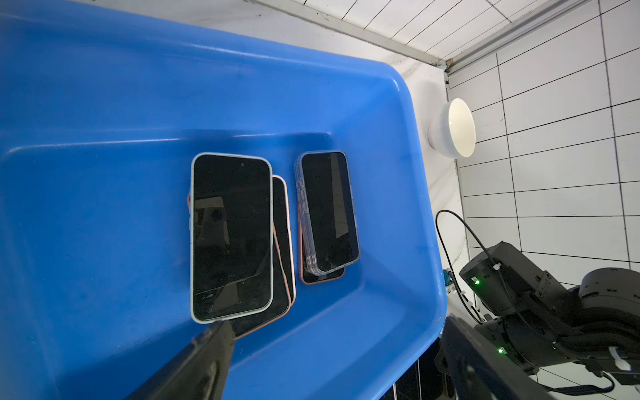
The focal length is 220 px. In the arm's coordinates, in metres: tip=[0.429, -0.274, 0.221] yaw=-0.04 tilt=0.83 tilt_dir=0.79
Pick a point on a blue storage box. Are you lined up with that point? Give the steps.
Blue storage box: pixel (127, 92)
Spot straight below the gripper: (231, 269)
Error right in the image: about -0.084 m
Error up in the image: about 0.125 m
Image right, in the arm's axes = (cos(yaw), sin(yaw)) = (cos(-0.04), sin(-0.04)) = (0.999, -0.040)
Image up, in the arm's axes = (-sin(yaw), cos(yaw)) = (0.040, 0.999)
Move = error right * image right + error up * image up = -0.084 * (0.999, -0.040) + 0.125 * (0.040, 0.999) = (-0.079, 0.128) m
New position = tip + move = (0.429, -0.274) + (-0.079, 0.128) = (0.350, -0.146) m
Distance to move = sqrt((-0.079)^2 + 0.128^2) = 0.150 m
Lined up (within 0.02 m)? 0.150 >= 0.02, so no
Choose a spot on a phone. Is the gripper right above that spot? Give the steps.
Phone: pixel (232, 186)
Spot straight below the gripper: (231, 269)
Error right in the image: about -0.004 m
Error up in the image: about 0.078 m
Image right, in the arm's axes = (cos(yaw), sin(yaw)) = (cos(-0.04), sin(-0.04)) = (0.999, -0.040)
Image up, in the arm's axes = (-sin(yaw), cos(yaw)) = (0.040, 0.999)
Move = error right * image right + error up * image up = -0.004 * (0.999, -0.040) + 0.078 * (0.040, 0.999) = (-0.001, 0.078) m
New position = tip + move = (0.429, -0.274) + (-0.001, 0.078) = (0.428, -0.196) m
Distance to move = sqrt((-0.001)^2 + 0.078^2) = 0.078 m
Lined up (within 0.02 m)? 0.078 >= 0.02, so no
